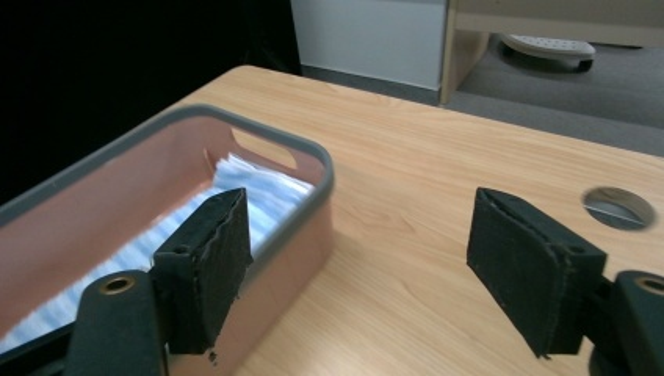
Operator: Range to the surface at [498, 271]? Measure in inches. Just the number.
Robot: 3.3
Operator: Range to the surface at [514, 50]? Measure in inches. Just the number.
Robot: 67.1
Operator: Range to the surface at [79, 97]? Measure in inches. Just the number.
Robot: 43.7
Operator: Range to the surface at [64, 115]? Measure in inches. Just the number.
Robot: 43.1
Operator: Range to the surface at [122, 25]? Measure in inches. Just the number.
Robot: 44.1
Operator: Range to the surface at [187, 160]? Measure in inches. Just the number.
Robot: 13.4
